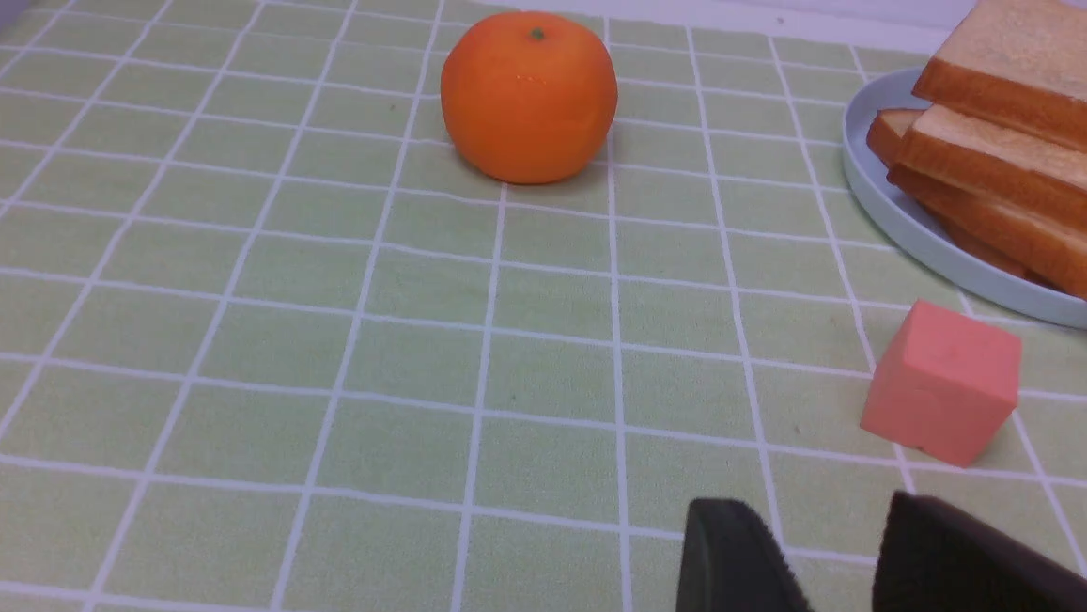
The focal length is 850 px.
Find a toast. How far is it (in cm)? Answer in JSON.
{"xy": [1005, 71], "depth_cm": 34.6}
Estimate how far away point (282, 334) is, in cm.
30.1
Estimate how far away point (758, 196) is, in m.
0.386
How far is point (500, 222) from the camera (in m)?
0.357
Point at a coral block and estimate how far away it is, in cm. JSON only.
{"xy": [942, 398], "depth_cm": 27.4}
